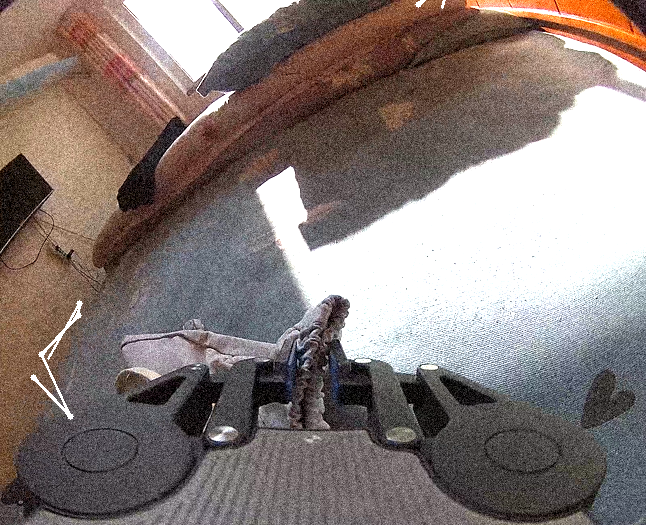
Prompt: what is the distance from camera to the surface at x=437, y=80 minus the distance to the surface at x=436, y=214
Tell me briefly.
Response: 204 mm behind.

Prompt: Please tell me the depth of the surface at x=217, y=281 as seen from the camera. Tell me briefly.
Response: It's 465 mm away.

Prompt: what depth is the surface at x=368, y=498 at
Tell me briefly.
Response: Looks like 38 mm.

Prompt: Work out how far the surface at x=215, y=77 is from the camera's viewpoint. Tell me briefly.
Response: It's roughly 666 mm from the lens.

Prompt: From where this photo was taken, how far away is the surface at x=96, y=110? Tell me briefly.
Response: 1875 mm, roughly.

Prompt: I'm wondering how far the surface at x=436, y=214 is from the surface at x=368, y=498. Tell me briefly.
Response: 289 mm or so.

